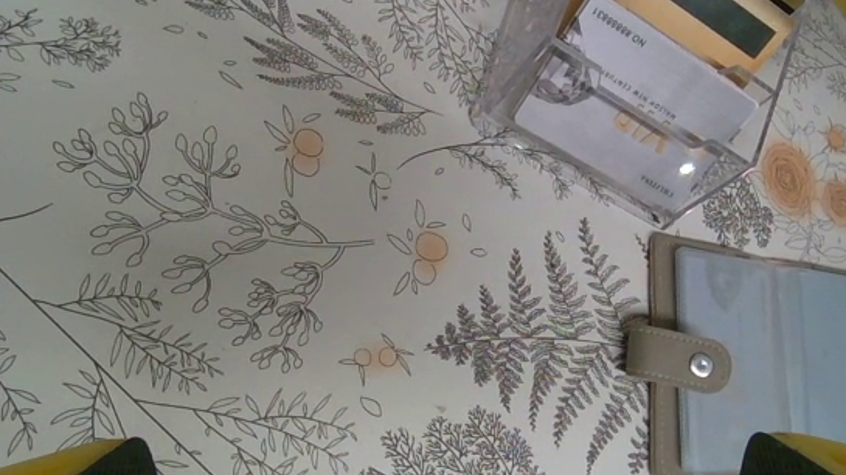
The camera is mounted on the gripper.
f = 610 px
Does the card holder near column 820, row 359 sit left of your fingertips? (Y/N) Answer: N
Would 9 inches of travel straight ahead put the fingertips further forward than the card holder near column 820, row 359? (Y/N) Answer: Y
